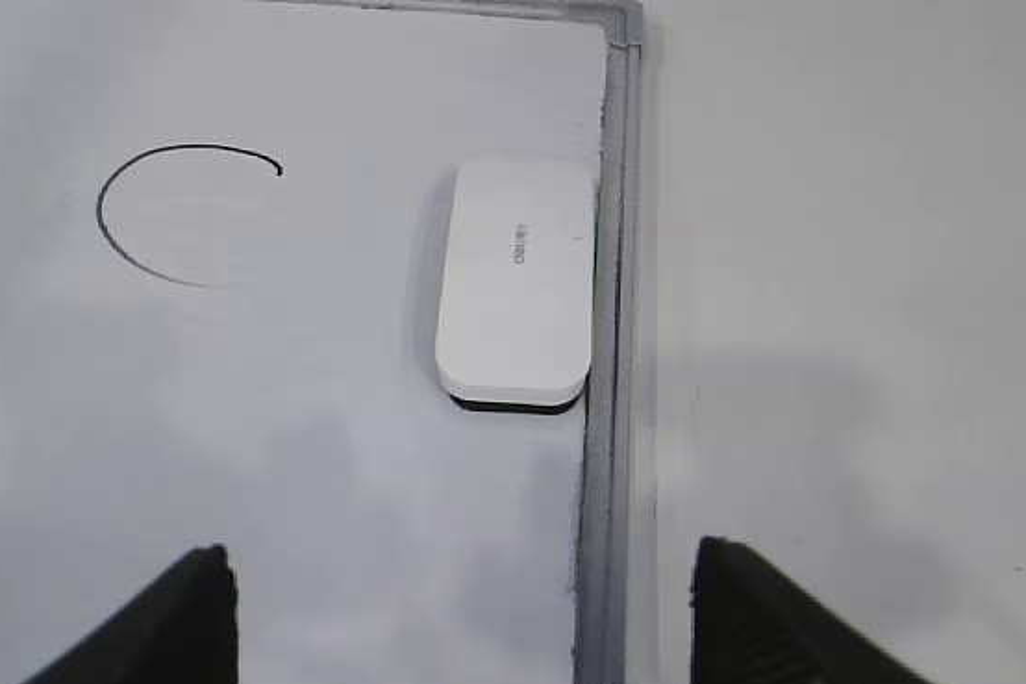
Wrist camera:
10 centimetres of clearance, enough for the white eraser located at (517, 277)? yep
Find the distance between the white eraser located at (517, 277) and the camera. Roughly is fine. I'd say 38 centimetres.
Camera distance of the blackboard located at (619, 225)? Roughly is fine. Looks like 43 centimetres.
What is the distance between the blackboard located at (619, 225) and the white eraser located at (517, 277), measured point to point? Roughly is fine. approx 7 centimetres
